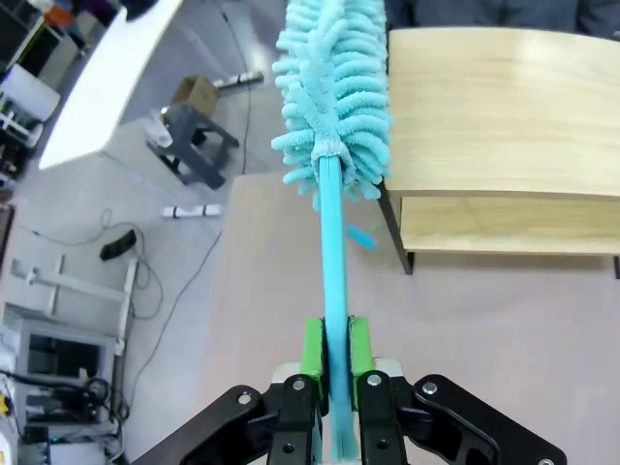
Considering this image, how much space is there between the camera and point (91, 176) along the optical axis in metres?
2.524

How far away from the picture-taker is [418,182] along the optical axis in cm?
27.6

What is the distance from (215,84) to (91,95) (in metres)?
1.159

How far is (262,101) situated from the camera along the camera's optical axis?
2.126 metres

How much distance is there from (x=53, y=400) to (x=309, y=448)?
83.26 inches

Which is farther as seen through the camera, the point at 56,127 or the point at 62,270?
the point at 62,270

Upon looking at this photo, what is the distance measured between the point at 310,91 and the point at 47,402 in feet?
7.013

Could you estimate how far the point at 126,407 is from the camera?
172.3cm

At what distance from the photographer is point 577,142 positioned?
23.5 cm

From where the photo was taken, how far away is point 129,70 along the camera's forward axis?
1.206m

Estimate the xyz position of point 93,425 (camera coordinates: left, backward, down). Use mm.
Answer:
(1205, -1459, 1022)

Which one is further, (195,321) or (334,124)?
(195,321)

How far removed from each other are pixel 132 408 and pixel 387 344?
185.2cm

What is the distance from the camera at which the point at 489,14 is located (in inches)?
16.49

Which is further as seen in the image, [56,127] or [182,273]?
[182,273]

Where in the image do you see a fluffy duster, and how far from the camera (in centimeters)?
(334, 87), 15.0 centimeters

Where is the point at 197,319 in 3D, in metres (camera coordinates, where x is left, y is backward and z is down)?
(0.615, -1.756, 0.423)

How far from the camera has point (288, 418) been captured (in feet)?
0.308
